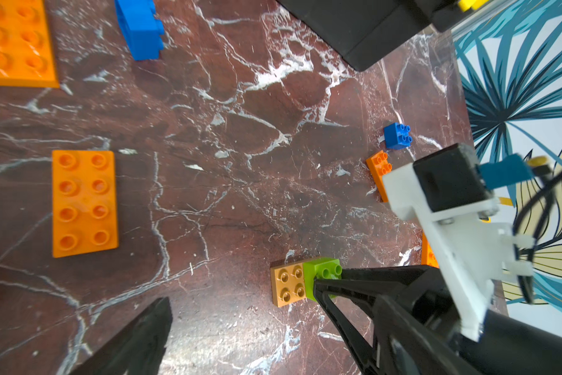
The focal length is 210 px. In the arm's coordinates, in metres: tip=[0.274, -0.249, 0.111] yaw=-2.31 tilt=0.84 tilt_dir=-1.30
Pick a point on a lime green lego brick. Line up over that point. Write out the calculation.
Lime green lego brick: at (323, 267)
Spot straight below the gripper: (212, 272)
Gap right in the picture ≈ 0.093 m
Gap up in the picture ≈ 0.001 m
Picture right, in the arm's axes = (cos(yaw), sin(yaw)) = (cos(-2.31), sin(-2.31)) = (-0.674, -0.739)
Picture up, in the arm's axes = (-sin(yaw), cos(yaw)) = (0.739, -0.674)
Move = gap right × picture right + gap up × picture up = 0.093 × (-0.674, -0.739) + 0.001 × (0.739, -0.674) = (-0.062, -0.069) m
Goal = tip + move = (0.274, -0.249) + (-0.062, -0.069) = (0.212, -0.318) m
Length of the move = √((-0.062)² + (-0.069)²) = 0.093 m
Already lined up (within 0.02 m)? 0.093 ≥ 0.02, so no
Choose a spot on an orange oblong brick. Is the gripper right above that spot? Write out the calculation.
Orange oblong brick: at (83, 186)
Spot straight below the gripper: (212, 272)
Gap right in the picture ≈ -0.091 m
Gap up in the picture ≈ 0.059 m
Picture right, in the arm's axes = (cos(yaw), sin(yaw)) = (cos(-2.31), sin(-2.31)) = (-0.674, -0.739)
Picture up, in the arm's axes = (-sin(yaw), cos(yaw)) = (0.739, -0.674)
Move = gap right × picture right + gap up × picture up = -0.091 × (-0.674, -0.739) + 0.059 × (0.739, -0.674) = (0.105, 0.027) m
Goal = tip + move = (0.274, -0.249) + (0.105, 0.027) = (0.379, -0.222) m
Length of the move = √(0.105² + 0.027²) = 0.108 m
Lined up (within 0.02 m)? 0.108 ≥ 0.02, so no
